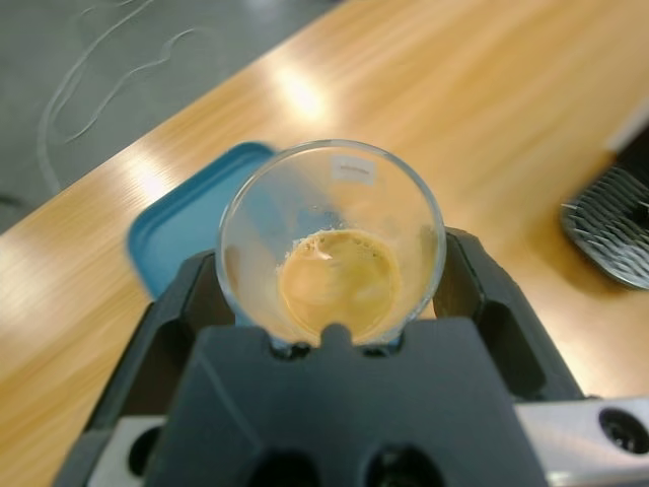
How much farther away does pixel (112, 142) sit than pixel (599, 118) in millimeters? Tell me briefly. Around 1050mm deeper.
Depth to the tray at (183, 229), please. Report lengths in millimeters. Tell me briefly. Approximately 281mm.
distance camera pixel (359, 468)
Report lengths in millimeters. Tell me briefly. 40mm.
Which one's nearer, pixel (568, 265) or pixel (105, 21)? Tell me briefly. Pixel (568, 265) is nearer.
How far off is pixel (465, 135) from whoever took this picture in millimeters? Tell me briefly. It's about 274mm away.
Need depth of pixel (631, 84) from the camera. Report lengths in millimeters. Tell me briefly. It's roughly 267mm from the lens.
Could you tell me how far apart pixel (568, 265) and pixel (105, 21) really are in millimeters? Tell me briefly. About 2377mm, straight-line.
